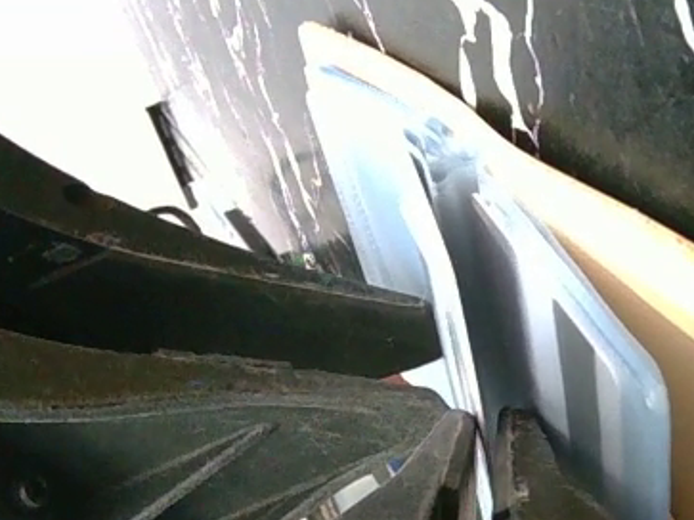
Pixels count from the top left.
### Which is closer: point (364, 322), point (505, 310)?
point (505, 310)

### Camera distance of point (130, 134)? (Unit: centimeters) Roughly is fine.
73 centimetres

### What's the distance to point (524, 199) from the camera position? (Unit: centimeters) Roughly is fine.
12 centimetres

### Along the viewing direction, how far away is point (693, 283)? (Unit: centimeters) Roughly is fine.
9 centimetres

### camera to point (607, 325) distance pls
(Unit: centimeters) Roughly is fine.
10 centimetres

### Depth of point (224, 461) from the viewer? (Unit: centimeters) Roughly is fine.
17 centimetres

